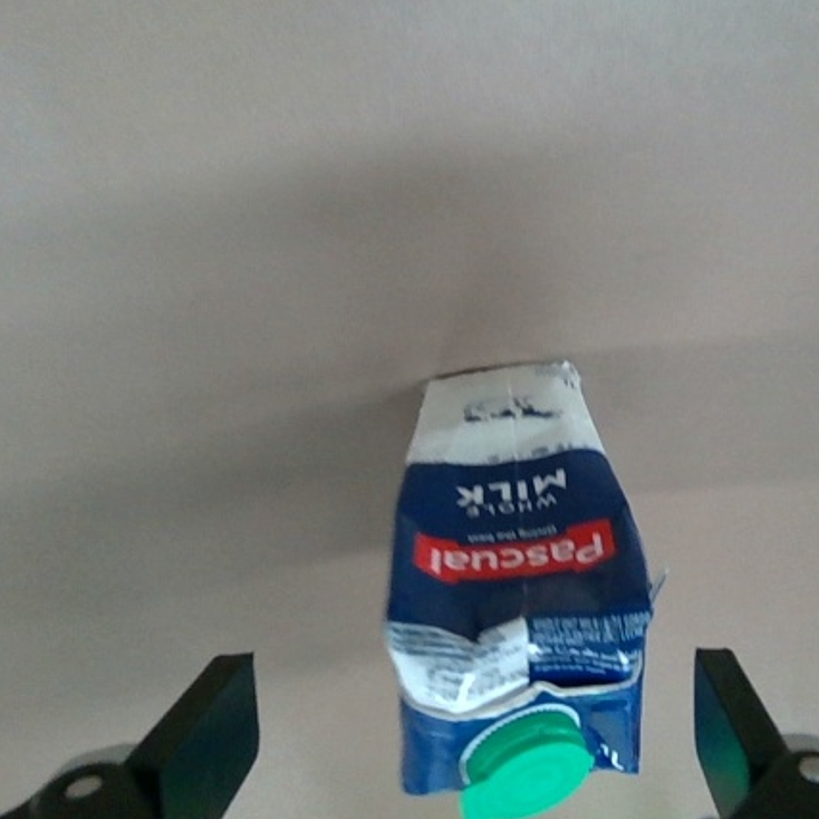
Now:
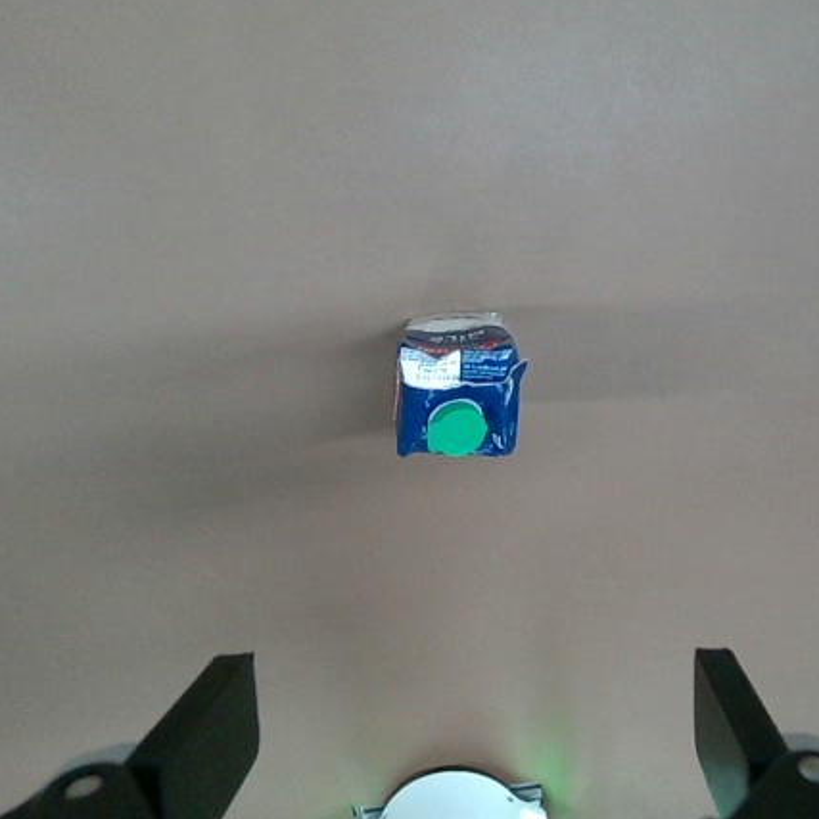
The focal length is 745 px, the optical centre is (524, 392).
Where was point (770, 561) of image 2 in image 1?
out of view
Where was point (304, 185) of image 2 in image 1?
[222, 163]
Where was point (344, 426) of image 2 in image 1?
[336, 542]
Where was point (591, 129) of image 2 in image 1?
[741, 25]
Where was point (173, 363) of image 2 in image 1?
[57, 464]
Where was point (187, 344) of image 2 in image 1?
[72, 434]
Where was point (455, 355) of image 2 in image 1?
[518, 634]
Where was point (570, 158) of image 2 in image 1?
[700, 83]
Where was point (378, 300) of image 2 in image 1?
[372, 351]
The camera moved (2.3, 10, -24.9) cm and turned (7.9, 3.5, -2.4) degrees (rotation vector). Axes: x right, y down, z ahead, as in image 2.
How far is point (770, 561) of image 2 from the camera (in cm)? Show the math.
Match in image 1: out of view, so can't triangulate
Estimated depth ~ 68.3 cm
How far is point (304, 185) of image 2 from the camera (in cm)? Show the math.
Match in image 1: (222, 163)
Lens distortion: small
Corrected for the turn = (222, 163) rotated by (-7.9, -3.5, 2.4) degrees = (187, 254)
Parallax in x = 187 - 304 = -117 px
Pixels from centre = 187 - 524 = -337 px
Depth = (focal length * move right - pixels from centre * move ahead) / parallax = (745 * 2.3 - (-337) * (-24.9)) / (-117) = (1713.5 - 8391.3) / (-117) = -6677.8 / (-117) = 57.1 cm
